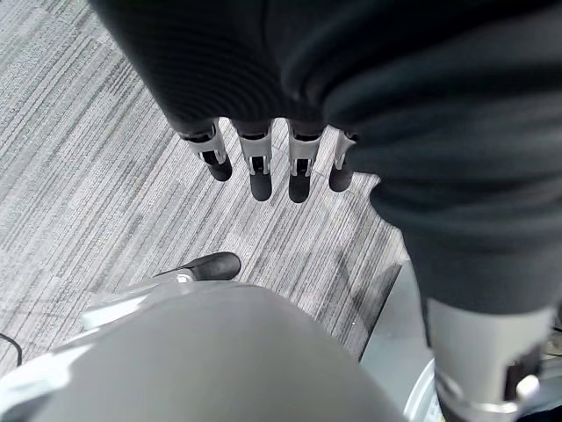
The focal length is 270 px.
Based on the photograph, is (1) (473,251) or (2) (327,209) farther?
(2) (327,209)

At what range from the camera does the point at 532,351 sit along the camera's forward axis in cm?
6.9

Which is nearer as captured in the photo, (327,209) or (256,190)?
(256,190)

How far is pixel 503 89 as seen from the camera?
0.04 m

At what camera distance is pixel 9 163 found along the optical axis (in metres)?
0.47

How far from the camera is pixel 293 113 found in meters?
0.08

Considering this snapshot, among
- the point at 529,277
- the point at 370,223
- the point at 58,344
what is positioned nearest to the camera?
the point at 529,277

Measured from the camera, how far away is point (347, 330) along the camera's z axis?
0.60 meters

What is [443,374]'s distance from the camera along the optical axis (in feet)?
0.28

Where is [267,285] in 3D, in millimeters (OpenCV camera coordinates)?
(-42, 119, 571)

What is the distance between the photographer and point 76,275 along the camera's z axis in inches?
19.22

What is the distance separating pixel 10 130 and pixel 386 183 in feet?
2.23

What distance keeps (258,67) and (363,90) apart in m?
0.03

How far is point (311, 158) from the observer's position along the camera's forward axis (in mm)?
152

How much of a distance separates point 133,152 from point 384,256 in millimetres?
577

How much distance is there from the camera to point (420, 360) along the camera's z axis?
446 millimetres

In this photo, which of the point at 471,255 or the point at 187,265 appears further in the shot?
the point at 187,265

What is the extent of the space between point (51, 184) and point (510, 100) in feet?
2.11

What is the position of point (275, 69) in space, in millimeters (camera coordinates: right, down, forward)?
(-3, -35, 61)

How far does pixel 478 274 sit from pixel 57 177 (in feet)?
2.09

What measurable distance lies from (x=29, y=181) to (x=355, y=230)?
2.092 feet

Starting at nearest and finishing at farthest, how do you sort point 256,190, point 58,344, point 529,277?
point 529,277, point 256,190, point 58,344

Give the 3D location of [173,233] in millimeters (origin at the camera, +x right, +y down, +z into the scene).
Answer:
(-223, 10, 534)
